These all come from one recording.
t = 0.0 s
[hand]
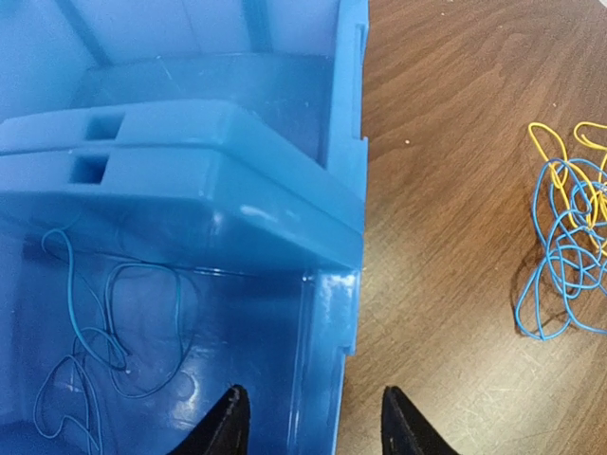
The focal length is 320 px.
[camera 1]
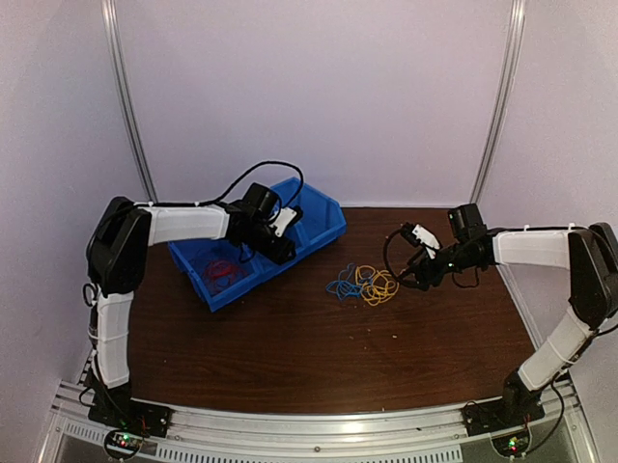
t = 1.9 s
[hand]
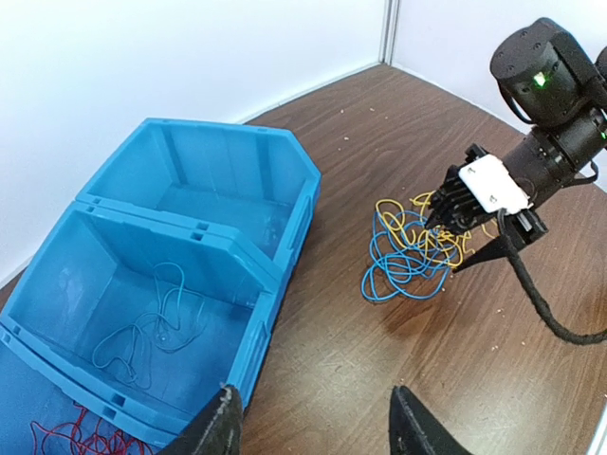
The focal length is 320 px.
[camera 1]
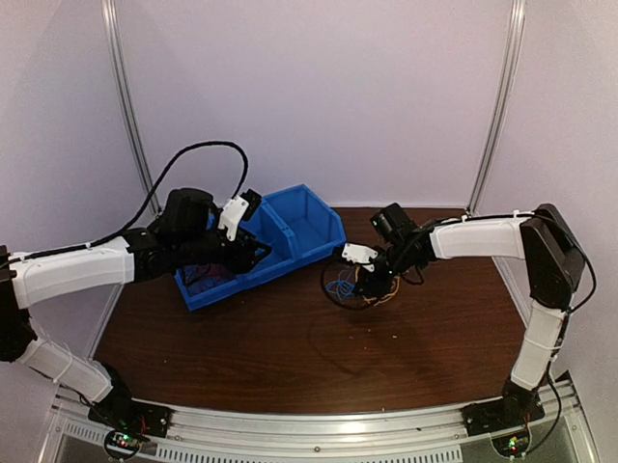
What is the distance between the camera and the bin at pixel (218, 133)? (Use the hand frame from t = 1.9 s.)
Maybe 350 millimeters.

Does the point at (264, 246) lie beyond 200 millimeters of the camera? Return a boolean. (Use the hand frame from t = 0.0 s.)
false

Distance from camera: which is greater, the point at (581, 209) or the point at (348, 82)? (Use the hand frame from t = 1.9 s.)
The point at (348, 82), I'd say.

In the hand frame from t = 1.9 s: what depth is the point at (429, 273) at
It's 356 millimeters away.

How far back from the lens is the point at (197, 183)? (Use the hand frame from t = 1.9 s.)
Around 430 millimeters.

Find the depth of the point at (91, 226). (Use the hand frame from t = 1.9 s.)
I'd estimate 290 millimeters.

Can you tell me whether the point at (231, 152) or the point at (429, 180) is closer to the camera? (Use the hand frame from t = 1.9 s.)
The point at (231, 152) is closer.

